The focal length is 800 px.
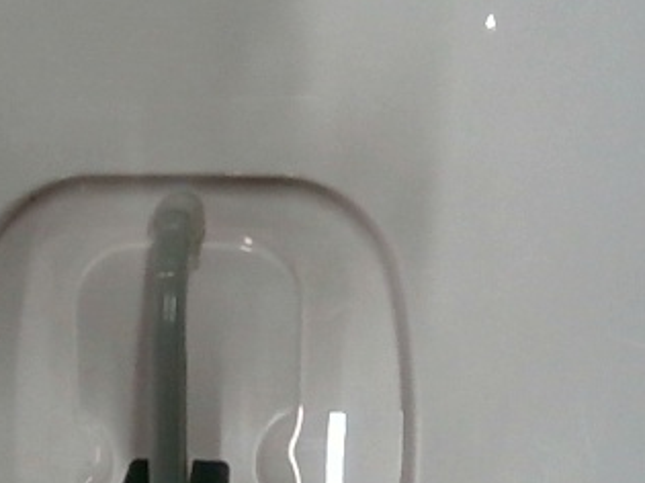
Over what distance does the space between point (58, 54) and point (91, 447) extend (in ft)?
0.272

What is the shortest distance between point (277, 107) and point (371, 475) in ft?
0.262

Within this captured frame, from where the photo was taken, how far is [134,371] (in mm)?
164

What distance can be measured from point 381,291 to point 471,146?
0.034 metres

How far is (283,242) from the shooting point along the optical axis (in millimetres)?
163

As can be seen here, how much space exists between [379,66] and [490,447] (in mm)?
82

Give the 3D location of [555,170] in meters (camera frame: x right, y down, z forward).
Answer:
(0.046, -0.014, 0.164)

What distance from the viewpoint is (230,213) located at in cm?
16.1

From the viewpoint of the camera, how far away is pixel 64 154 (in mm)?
154

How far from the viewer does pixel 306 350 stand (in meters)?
0.166

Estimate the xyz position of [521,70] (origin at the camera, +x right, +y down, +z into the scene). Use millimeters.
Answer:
(38, -33, 160)

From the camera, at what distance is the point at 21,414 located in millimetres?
164

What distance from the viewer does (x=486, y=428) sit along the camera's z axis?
0.171 meters

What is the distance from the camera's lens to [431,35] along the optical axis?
157 millimetres

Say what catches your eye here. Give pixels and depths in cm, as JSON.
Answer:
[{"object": "thin grey handle", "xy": [168, 312], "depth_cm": 15.4}]
